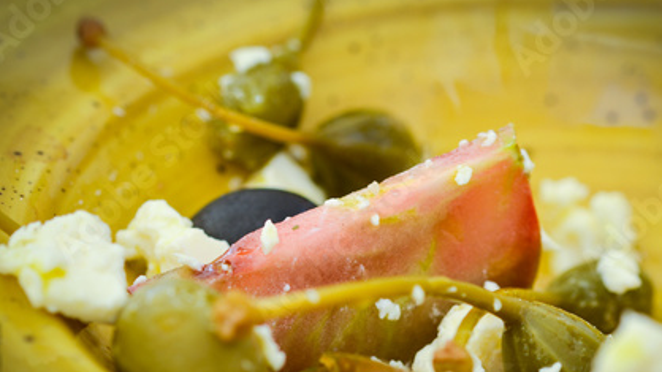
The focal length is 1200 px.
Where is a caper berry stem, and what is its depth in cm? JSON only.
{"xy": [353, 292], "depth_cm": 14.6}
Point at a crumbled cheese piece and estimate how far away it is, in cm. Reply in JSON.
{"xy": [68, 266], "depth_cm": 15.6}
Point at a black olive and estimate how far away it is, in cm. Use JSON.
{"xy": [247, 211], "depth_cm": 18.6}
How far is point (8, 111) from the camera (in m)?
0.192
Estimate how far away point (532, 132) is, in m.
0.233
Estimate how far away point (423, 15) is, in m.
0.241
